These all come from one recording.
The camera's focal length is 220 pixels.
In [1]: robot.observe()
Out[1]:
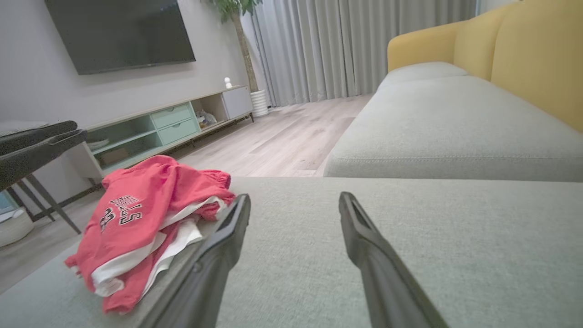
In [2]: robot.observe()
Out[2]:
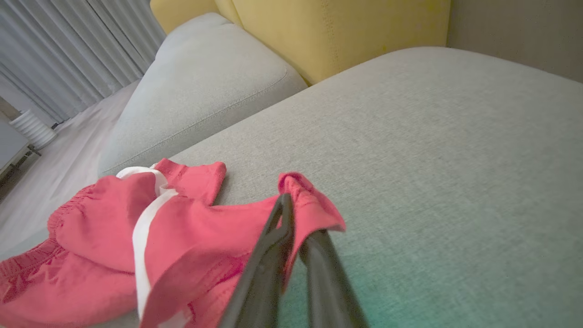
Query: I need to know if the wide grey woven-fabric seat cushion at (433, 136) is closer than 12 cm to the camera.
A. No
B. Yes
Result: A. No
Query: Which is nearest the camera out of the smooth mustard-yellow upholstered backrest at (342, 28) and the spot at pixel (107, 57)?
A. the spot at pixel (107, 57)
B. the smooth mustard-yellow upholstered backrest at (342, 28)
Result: B. the smooth mustard-yellow upholstered backrest at (342, 28)
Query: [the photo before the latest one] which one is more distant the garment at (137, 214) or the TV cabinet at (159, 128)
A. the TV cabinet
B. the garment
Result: A. the TV cabinet
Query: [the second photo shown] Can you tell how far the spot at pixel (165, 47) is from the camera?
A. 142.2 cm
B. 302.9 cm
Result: A. 142.2 cm
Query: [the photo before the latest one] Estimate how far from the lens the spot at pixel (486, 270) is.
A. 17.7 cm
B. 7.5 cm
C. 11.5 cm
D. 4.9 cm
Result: A. 17.7 cm
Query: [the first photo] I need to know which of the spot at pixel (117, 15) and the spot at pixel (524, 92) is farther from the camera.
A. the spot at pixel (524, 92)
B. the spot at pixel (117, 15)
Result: B. the spot at pixel (117, 15)
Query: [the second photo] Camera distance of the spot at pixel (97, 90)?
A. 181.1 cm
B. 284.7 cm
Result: B. 284.7 cm
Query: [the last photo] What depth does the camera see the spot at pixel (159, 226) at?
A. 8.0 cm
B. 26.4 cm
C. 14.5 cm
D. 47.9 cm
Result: C. 14.5 cm
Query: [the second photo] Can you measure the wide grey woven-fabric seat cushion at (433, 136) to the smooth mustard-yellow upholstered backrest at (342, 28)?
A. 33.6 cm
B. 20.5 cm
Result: A. 33.6 cm
